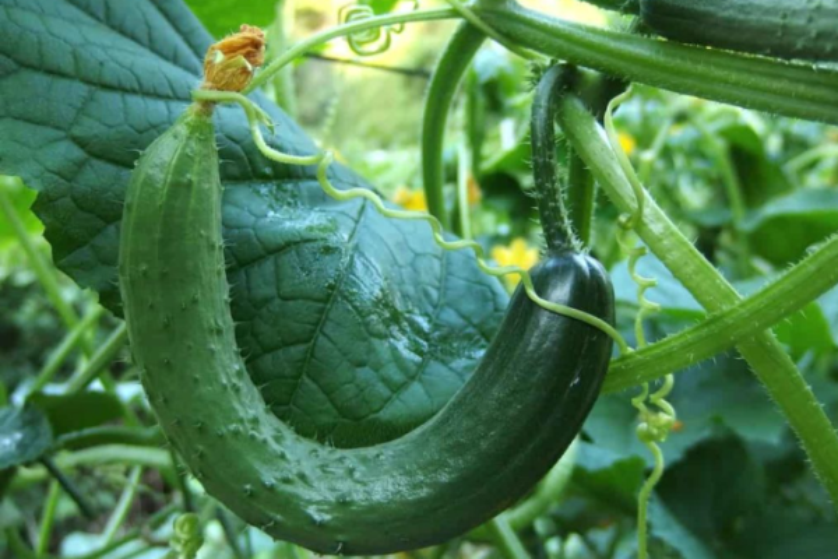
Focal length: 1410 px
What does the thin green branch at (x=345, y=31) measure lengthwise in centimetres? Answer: 7.5
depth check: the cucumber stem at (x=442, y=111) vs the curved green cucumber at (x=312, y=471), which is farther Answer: cucumber stem
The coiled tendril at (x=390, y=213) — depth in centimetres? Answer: 45.7
